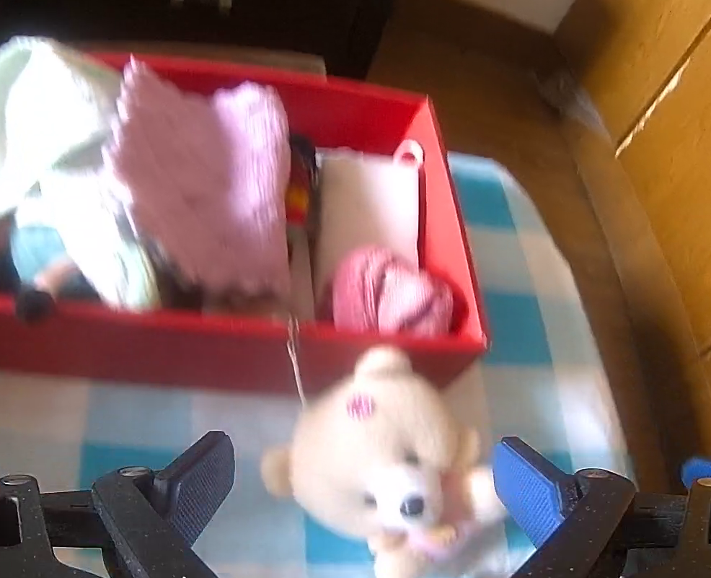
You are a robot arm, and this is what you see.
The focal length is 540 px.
Operator: What's the camera depth reading for the surface at (171,32)? (in meters) Round it.
Robot: Around 0.70 m.
Operator: Q: distance between the surface at (586,45) and the surface at (171,32)? (in meters) Round it.
Robot: Around 0.79 m.
Operator: Estimate the camera's range to the surface at (409,64). (in meters) Round it.
Robot: Around 1.00 m.
Operator: Estimate the camera's range to the surface at (659,145). (in meters) Round it.
Robot: Around 0.73 m.
Operator: Of the surface at (163,413) and the surface at (586,45), which sits deeper in the scene?
Robot: The surface at (586,45).
Operator: closer to camera: the surface at (6,86) or the surface at (643,201)?
Robot: The surface at (6,86).
